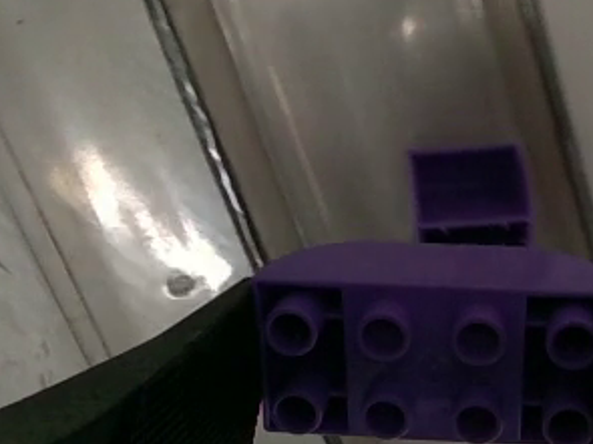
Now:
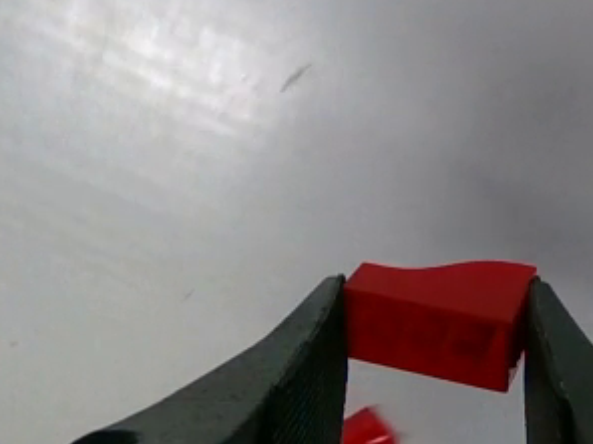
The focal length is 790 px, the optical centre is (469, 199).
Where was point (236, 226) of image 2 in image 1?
out of view
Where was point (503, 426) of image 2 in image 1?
out of view
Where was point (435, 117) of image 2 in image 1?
out of view
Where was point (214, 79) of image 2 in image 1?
out of view
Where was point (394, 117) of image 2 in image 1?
out of view
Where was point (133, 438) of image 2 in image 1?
on the gripper
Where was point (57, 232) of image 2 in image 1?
out of view
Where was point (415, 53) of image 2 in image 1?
out of view
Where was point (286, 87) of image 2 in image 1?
out of view
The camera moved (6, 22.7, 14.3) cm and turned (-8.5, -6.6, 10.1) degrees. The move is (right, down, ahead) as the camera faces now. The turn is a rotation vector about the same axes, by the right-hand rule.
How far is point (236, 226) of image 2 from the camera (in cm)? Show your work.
In image 1: out of view, so can't triangulate
Estimated depth ≈ 20.8 cm
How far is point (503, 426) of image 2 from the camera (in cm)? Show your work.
In image 1: out of view, so can't triangulate
Estimated depth ≈ 24.0 cm
